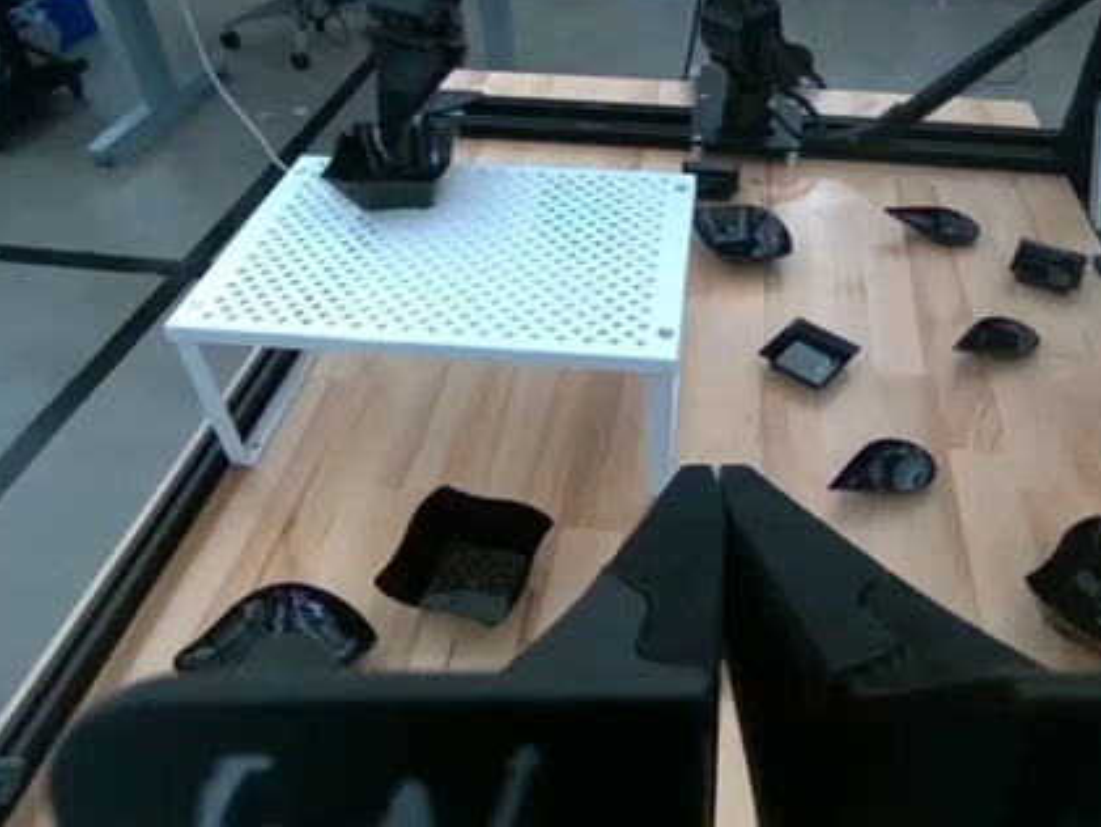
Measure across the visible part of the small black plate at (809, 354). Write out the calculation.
Real size ≈ 5.6 cm
Opposite edges: (778, 338), (839, 368)
Size in pixels = sqrt((839 - 778)^2 + (368 - 338)^2) = 68 px
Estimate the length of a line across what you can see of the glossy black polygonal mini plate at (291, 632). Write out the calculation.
Real size ≈ 9.2 cm
Opposite edges: (210, 629), (372, 629)
Size in pixels = 372 - 210 = 162 px
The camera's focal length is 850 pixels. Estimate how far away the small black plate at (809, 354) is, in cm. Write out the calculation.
Depth = focal length * real size / size in pixels = 850 * 5.6 / 68 = 70.0 cm
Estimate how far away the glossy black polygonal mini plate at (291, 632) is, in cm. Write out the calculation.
Depth = focal length * real size / size in pixels = 850 * 9.2 / 162 = 48.3 cm
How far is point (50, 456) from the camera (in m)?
1.714
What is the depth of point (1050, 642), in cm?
51.7
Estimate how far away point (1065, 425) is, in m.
0.658
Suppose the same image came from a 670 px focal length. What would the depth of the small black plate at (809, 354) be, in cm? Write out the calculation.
Depth = focal length * real size / size in pixels = 670 * 5.6 / 68 = 55.2 cm
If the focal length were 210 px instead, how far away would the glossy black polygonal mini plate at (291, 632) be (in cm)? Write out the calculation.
Depth = focal length * real size / size in pixels = 210 * 9.2 / 162 = 11.9 cm
